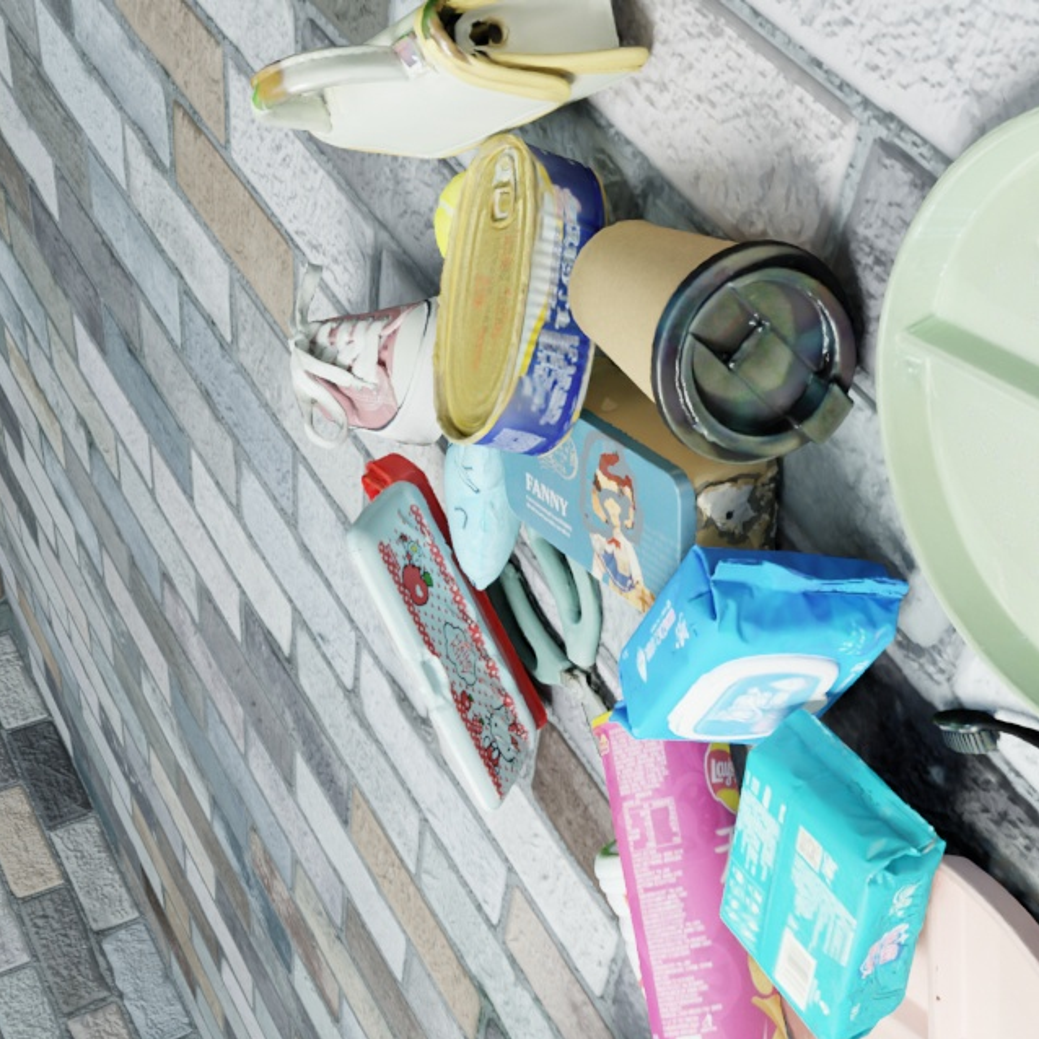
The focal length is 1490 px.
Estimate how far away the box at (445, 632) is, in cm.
92.2
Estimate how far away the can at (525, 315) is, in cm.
72.1
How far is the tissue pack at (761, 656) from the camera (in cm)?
67.3
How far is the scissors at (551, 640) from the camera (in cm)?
93.7
